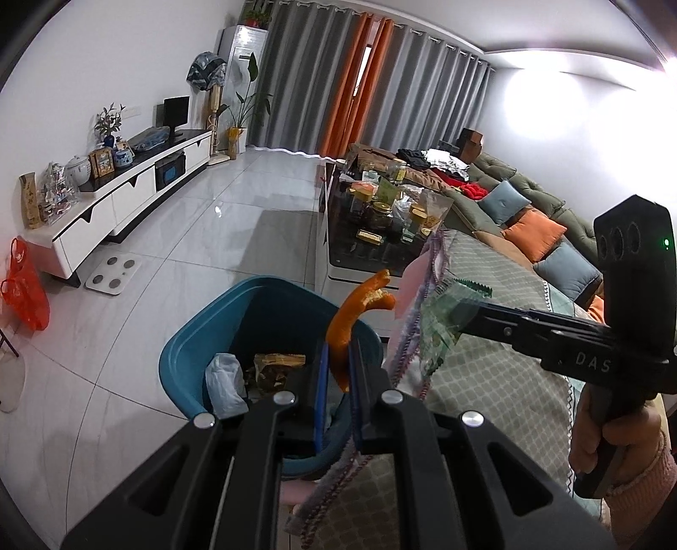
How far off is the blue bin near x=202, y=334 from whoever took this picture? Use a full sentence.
The camera sees the blue bin near x=202, y=334 at a depth of 0.8 feet.
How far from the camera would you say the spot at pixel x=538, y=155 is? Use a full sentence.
In camera coordinates, the spot at pixel x=538, y=155 has a depth of 6.2 feet.
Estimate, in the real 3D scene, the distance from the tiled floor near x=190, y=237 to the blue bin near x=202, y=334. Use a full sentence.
The blue bin near x=202, y=334 lies at a distance from the tiled floor near x=190, y=237 of about 4.6 feet.
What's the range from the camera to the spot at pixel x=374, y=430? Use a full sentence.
In camera coordinates, the spot at pixel x=374, y=430 has a depth of 0.2 feet.
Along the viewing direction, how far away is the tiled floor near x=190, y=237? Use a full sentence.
The tiled floor near x=190, y=237 appears at a camera distance of 4.5 feet.
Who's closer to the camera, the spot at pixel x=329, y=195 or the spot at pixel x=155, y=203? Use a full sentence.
Between the spot at pixel x=329, y=195 and the spot at pixel x=155, y=203, the lens is nearest to the spot at pixel x=329, y=195.
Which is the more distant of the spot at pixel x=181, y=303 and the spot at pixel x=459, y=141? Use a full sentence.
Ranking the spot at pixel x=181, y=303 and the spot at pixel x=459, y=141 by depth, the farther comes out as the spot at pixel x=459, y=141.
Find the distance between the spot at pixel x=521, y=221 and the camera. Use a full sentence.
Relative to the camera, the spot at pixel x=521, y=221 sits at a depth of 5.4 feet.
